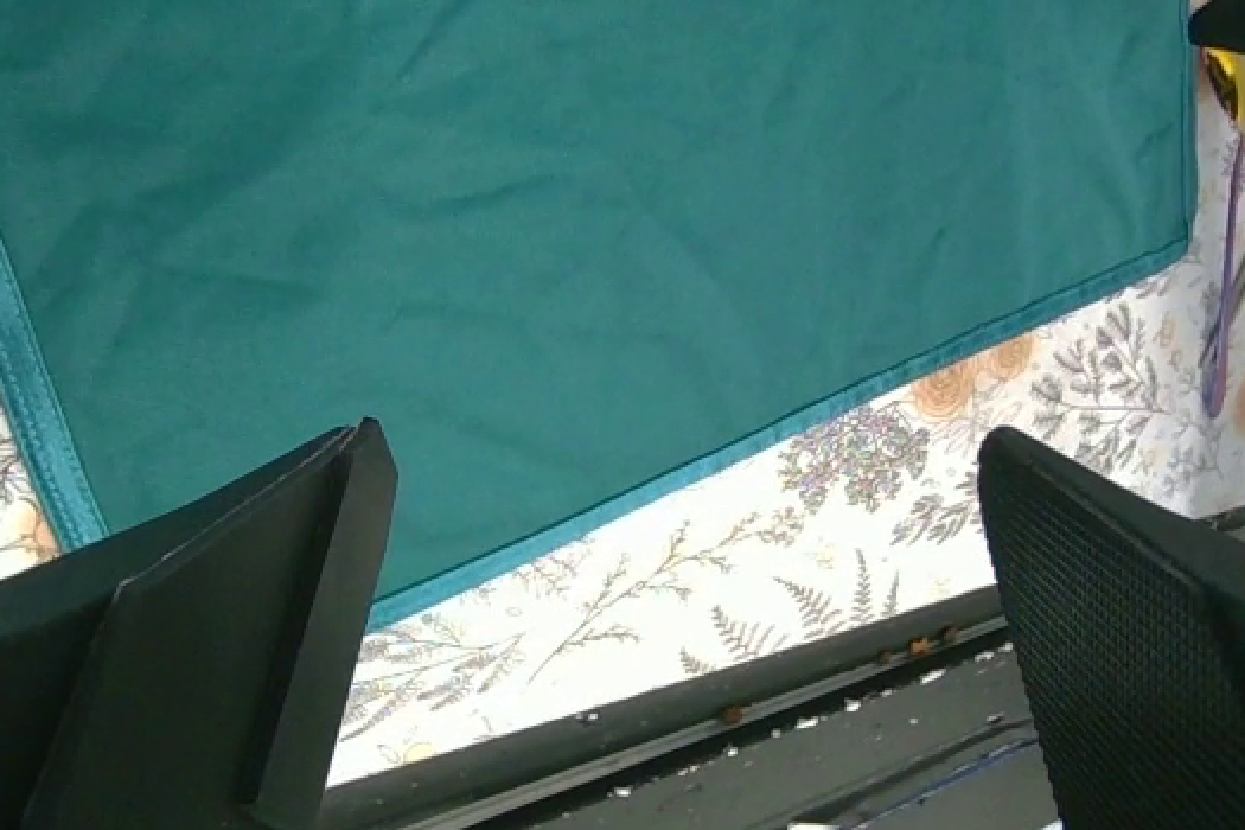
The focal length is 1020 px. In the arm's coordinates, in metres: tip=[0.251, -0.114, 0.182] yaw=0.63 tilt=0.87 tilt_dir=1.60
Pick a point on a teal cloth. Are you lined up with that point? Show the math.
Teal cloth: at (551, 115)
Spot straight below the gripper: (352, 279)
Error right in the picture ≈ 0.062 m
Error up in the picture ≈ 0.045 m
Picture right, in the arm's axes = (cos(yaw), sin(yaw)) = (cos(0.63), sin(0.63)) = (0.808, 0.589)
Picture up, in the arm's axes = (-sin(yaw), cos(yaw)) = (-0.589, 0.808)
Move = error right × picture right + error up × picture up = 0.062 × (0.808, 0.589) + 0.045 × (-0.589, 0.808) = (0.024, 0.073) m
New position = tip + move = (0.251, -0.114) + (0.024, 0.073) = (0.275, -0.041) m
Length of the move = √(0.024² + 0.073²) = 0.077 m
Lined up (within 0.02 m)? 0.077 ≥ 0.02, so no
